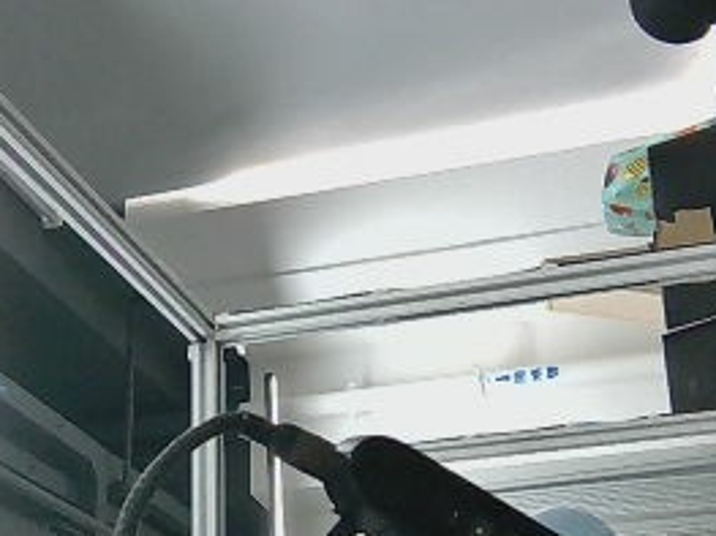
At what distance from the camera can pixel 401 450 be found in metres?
0.356

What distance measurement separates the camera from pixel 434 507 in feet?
1.160

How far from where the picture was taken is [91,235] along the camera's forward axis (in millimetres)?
1233

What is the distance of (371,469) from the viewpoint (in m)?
0.352

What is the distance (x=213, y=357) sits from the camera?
5.084 feet

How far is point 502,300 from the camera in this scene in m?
1.477
